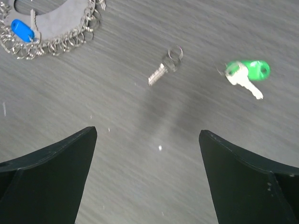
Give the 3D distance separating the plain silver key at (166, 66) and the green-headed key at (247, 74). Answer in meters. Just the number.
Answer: 0.100
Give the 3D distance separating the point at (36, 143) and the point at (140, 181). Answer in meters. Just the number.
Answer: 0.188
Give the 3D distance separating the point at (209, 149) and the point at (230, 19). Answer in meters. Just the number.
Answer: 0.182
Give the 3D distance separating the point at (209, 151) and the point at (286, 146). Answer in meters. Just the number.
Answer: 0.158
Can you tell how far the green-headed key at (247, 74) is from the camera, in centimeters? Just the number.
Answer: 22.4
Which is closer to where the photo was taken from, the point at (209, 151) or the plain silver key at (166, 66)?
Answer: point at (209, 151)
